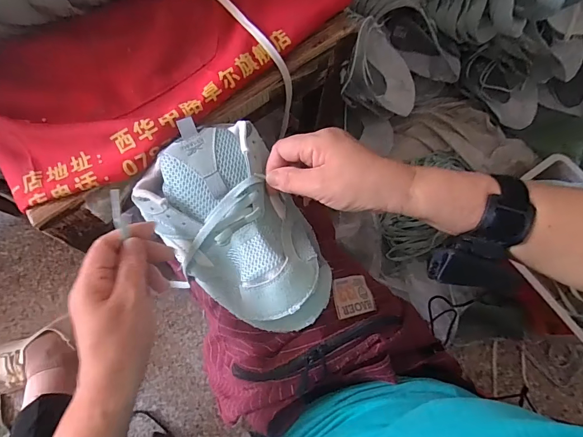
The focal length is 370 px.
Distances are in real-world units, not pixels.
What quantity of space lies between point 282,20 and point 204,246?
0.270 metres

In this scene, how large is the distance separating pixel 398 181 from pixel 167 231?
21.5 centimetres

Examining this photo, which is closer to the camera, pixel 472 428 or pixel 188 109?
pixel 472 428

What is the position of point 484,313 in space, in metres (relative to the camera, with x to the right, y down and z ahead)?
(0.387, 0.193, 0.777)

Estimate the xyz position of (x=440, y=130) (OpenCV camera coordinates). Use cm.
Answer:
(33.1, -19.7, 85.2)

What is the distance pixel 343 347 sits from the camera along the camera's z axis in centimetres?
34.8

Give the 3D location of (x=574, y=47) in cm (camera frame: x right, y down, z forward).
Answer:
(52.7, -32.1, 73.3)

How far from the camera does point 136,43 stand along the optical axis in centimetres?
41.4

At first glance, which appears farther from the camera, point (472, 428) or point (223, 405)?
point (223, 405)

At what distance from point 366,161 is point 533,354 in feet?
2.471

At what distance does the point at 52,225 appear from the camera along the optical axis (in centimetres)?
36.8

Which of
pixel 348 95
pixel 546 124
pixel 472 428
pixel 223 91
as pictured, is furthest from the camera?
pixel 546 124

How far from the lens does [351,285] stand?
38.9cm

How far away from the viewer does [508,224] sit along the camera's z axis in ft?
0.984

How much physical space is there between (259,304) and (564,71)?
2.579 ft

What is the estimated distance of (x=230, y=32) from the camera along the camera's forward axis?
0.413 meters

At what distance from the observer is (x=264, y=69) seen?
1.326 feet

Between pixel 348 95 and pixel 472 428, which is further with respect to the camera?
pixel 348 95

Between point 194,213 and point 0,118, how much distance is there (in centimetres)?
24.0

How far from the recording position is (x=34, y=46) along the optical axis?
0.394 m

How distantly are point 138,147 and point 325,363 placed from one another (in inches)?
10.95

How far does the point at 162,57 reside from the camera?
41.2cm

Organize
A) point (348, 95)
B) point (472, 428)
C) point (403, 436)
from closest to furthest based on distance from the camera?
point (472, 428) < point (403, 436) < point (348, 95)
